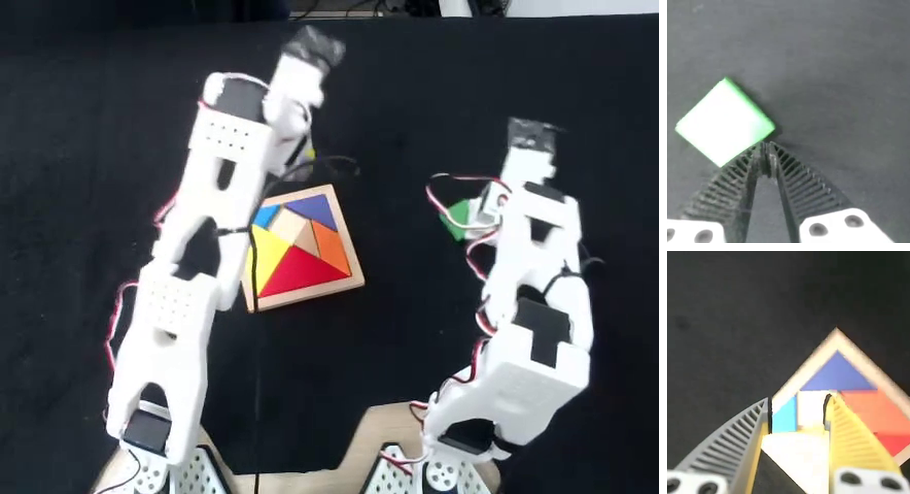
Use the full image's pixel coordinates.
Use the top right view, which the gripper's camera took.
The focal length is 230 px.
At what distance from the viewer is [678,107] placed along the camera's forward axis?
0.122 metres

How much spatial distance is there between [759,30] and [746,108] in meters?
0.039

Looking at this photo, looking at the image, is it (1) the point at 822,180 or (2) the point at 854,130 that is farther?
(2) the point at 854,130

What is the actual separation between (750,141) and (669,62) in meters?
0.058

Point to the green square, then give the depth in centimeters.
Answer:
(725, 122), 11.7 centimeters

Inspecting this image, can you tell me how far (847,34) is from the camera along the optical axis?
0.116 metres

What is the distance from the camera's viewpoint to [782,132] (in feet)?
0.414

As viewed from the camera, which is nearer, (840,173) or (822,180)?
(822,180)

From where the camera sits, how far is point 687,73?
11.8 centimetres

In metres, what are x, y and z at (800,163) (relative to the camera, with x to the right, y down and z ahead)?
(0.005, 0.019, 0.104)

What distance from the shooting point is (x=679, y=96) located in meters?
0.120

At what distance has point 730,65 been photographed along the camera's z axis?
0.117 meters

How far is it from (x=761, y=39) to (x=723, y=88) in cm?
3.1

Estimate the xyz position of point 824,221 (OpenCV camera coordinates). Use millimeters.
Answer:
(11, 32, 75)

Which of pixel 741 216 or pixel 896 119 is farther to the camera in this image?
pixel 896 119

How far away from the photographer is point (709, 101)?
114 mm

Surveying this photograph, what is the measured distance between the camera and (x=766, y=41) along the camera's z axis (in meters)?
0.115

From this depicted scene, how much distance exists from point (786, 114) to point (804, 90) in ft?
0.051
